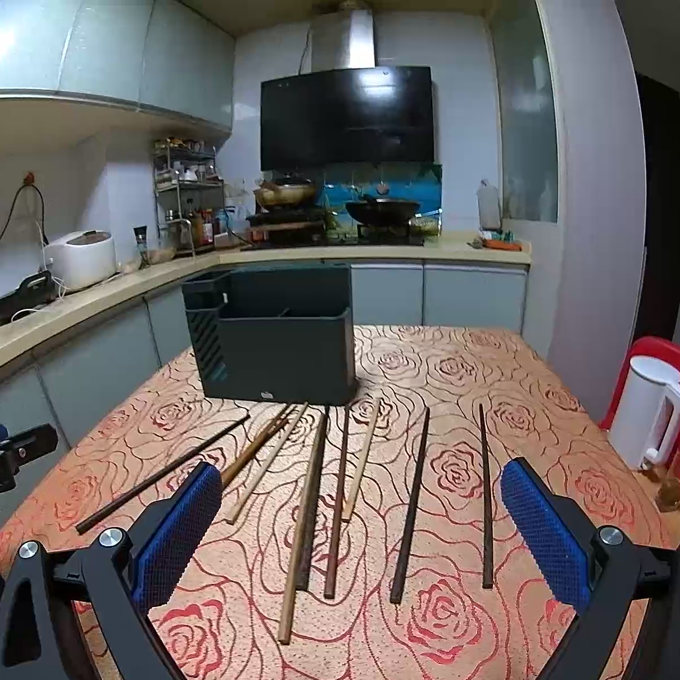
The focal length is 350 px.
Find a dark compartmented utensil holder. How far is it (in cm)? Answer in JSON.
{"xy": [269, 333], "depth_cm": 39.4}
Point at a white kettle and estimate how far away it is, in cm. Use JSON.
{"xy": [640, 435], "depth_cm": 54.5}
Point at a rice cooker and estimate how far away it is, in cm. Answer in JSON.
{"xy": [82, 257], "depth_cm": 84.7}
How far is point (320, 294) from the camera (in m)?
0.41
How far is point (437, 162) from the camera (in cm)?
146.0
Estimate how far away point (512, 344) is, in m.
0.60
